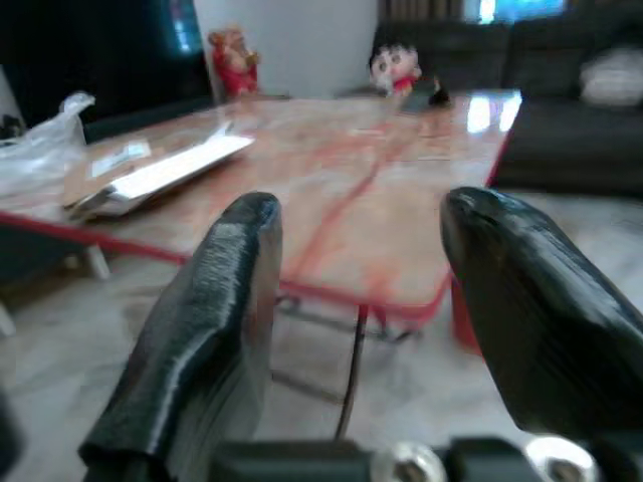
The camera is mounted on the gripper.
<question>I'm trying to figure out how much farther back pixel 221,151 is than pixel 408,216. Any idea in inches? A rough figure will do. Just the number.</question>
<answer>7</answer>
<question>Depth reading at pixel 114,197 in inches? A rough figure will do. Just the number.</question>
<answer>17</answer>
<question>For this image, is the camera closer to pixel 590,277 or not, when compared with pixel 340,180?</question>
<answer>yes</answer>
